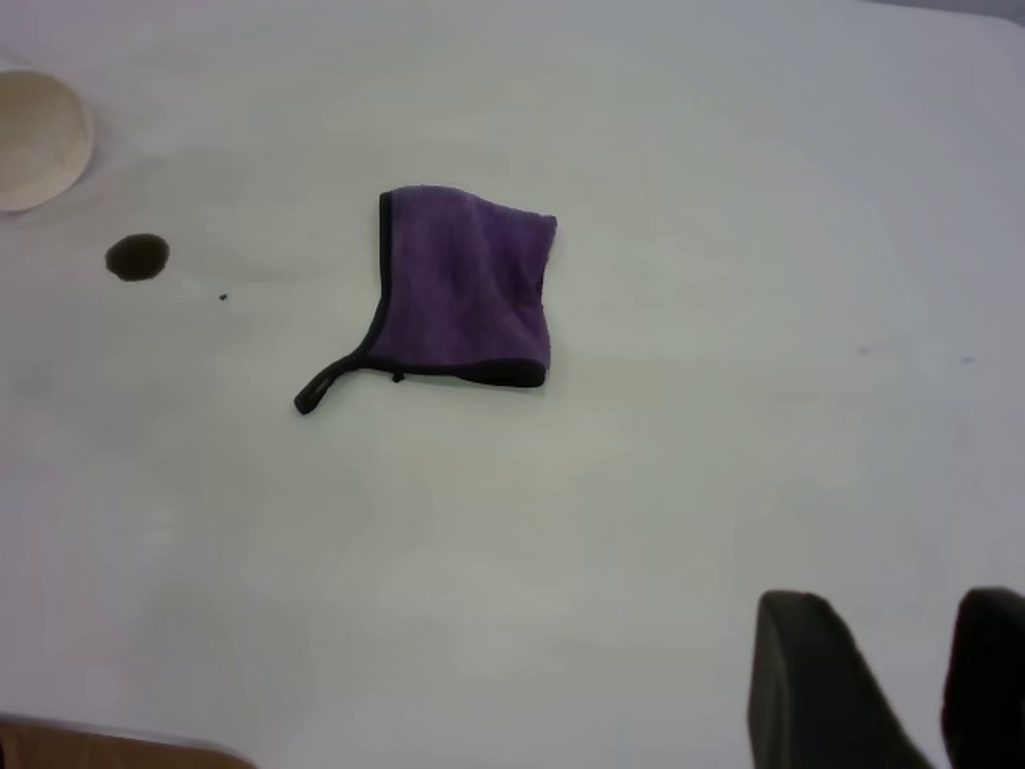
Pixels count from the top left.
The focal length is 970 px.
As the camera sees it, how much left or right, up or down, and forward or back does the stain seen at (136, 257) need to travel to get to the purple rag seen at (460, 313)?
Right 19.4 centimeters, down 3.5 centimeters and back 2.5 centimeters.
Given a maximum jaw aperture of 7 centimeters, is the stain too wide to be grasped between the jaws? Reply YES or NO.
NO.
